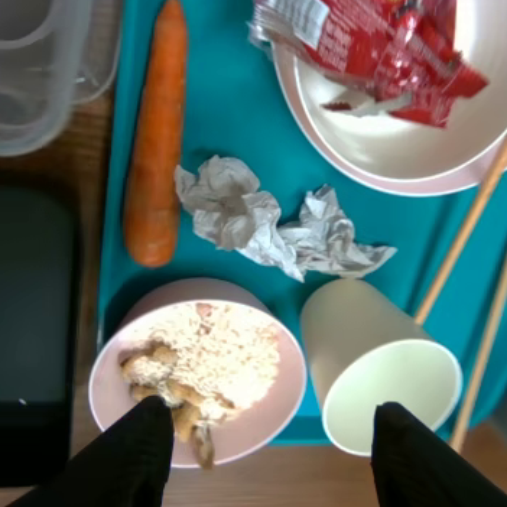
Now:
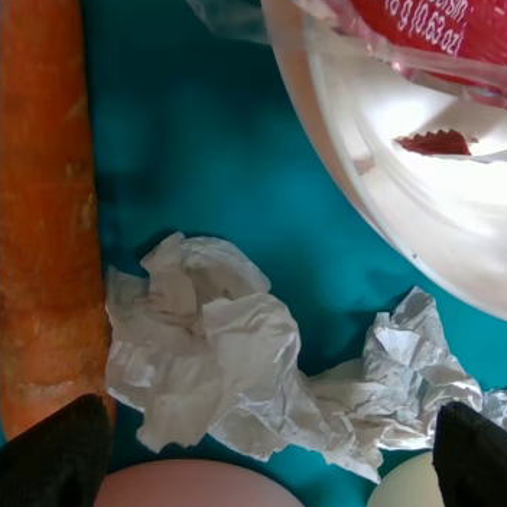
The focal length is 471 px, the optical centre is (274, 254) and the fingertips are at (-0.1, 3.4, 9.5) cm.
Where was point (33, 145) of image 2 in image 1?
[166, 93]
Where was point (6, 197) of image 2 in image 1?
[150, 117]
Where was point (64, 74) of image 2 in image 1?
[181, 65]
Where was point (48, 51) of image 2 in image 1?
[177, 53]
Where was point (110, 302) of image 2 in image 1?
[179, 187]
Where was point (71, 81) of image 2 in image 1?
[183, 68]
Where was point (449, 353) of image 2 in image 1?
[340, 209]
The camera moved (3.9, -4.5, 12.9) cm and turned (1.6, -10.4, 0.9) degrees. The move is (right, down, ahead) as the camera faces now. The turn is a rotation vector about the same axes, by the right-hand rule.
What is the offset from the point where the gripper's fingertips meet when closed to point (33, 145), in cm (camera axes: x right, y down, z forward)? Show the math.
Same point in image 1: (166, 93)
Lens distortion: small
Without the rotation = (166, 93) rotated by (-1.6, 10.4, -0.9) degrees = (252, 112)
Disparity in x = 252 − 33 = 219 px
Pixels from centre = 252 − 274 = -22 px
Depth = (focal length × move right − pixels from centre × move ahead) ÷ disparity = (471 × 3.9 − (-22) × 12.9) ÷ 219 = (1836.9 − (-283.8)) ÷ 219 = 2120.7 ÷ 219 = 9.7 cm
Right of the camera = (x − centre x) × depth ÷ focal length = (33 − 274) × 9.7 ÷ 471 = -5.0 cm
Down from the camera = (y − centre y) × depth ÷ focal length = (145 − 254) × 9.7 ÷ 471 = -2.2 cm
From the fingertips = (right, down, depth) − fingertips = (-5.0, -2.2, 9.7) − (-0.1, 3.4, 9.5) = (-4.9, -5.6, 0.2) cm
Between the fingers? no
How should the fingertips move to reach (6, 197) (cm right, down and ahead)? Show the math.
Same point in image 1: (150, 117)
Lens distortion: small
Without the rotation = (150, 117) rotated by (-1.6, 10.4, -0.9) degrees = (237, 136)
Disparity in x = 237 − 6 = 231 px
Pixels from centre = 237 − 274 = -37 px
Depth = (focal length × move right − pixels from centre × move ahead) ÷ disparity = (471 × 3.9 − (-37) × 12.9) ÷ 231 = (1836.9 − (-477.3)) ÷ 231 = 2314.2 ÷ 231 = 10.0 cm
Right of the camera = (x − centre x) × depth ÷ focal length = (6 − 274) × 10.0 ÷ 471 = -5.7 cm
Down from the camera = (y − centre y) × depth ÷ focal length = (197 − 254) × 10.0 ÷ 471 = -1.2 cm
From the fingertips = (right, down, depth) − fingertips = (-5.7, -1.2, 10.0) − (-0.1, 3.4, 9.5) = (-5.6, -4.6, 0.5) cm
Between the fingers? no
